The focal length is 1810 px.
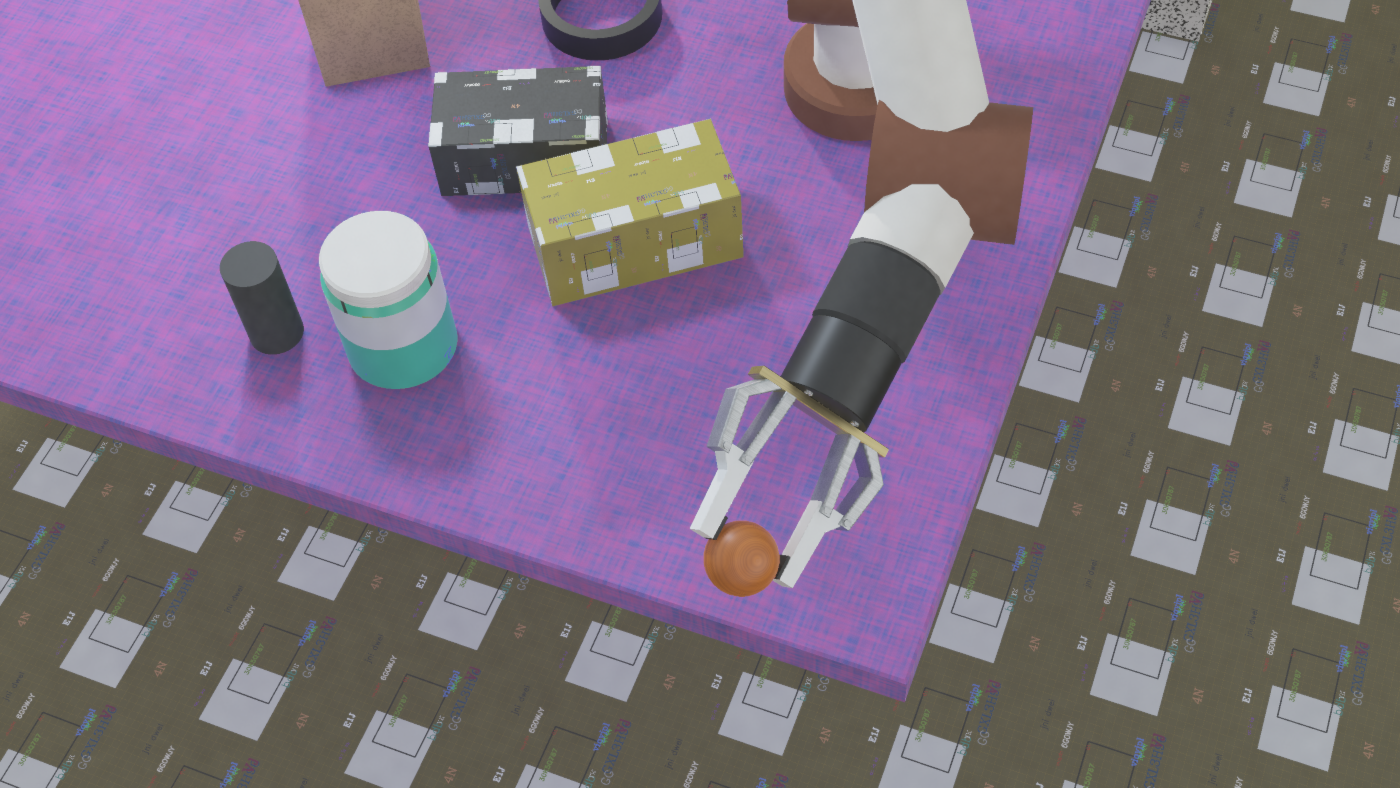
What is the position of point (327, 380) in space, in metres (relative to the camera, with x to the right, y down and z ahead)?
(-0.255, -0.009, 1.240)

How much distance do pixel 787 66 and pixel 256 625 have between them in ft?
3.380

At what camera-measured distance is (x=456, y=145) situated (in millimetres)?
1278

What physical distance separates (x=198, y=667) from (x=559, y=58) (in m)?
0.947

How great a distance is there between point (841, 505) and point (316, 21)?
57.4 cm

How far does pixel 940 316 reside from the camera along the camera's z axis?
4.087 ft

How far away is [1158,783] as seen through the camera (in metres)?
1.887

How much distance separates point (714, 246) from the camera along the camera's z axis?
1261 millimetres

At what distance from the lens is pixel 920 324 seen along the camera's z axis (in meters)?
1.042

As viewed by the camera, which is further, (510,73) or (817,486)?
(510,73)

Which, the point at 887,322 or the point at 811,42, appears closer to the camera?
the point at 887,322

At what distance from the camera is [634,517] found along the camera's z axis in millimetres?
1170

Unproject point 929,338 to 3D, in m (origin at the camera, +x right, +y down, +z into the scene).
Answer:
(0.156, -0.038, 1.236)

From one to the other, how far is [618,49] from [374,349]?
0.342m

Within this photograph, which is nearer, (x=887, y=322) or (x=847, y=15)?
(x=887, y=322)

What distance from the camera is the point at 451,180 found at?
1.310 meters

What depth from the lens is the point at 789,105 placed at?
4.427 ft
